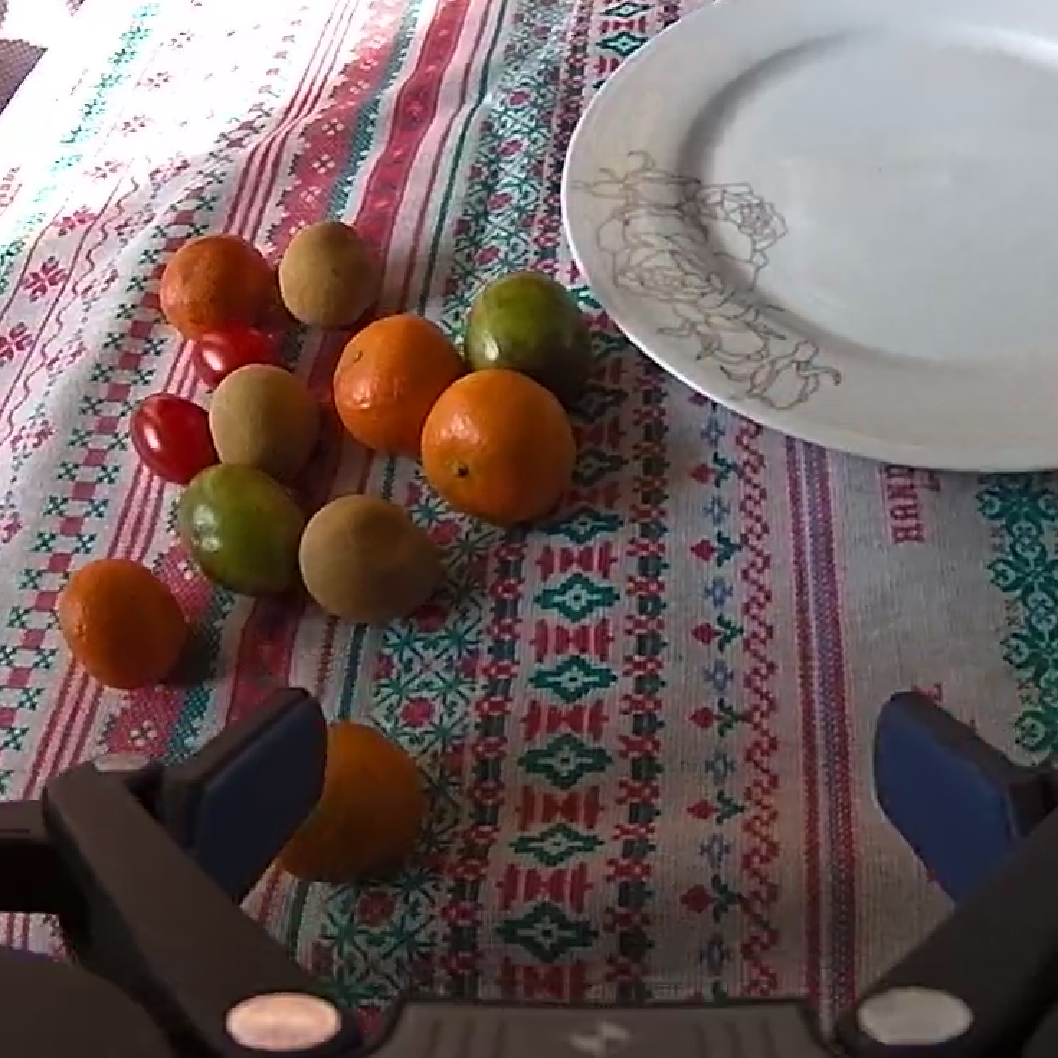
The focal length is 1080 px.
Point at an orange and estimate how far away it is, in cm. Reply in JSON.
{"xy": [495, 445], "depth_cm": 21.6}
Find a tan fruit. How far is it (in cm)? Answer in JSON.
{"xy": [367, 563], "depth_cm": 21.2}
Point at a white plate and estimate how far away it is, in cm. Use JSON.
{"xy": [911, 212], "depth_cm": 26.6}
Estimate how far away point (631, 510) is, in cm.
23.1
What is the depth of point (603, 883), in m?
0.177
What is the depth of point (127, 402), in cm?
28.3
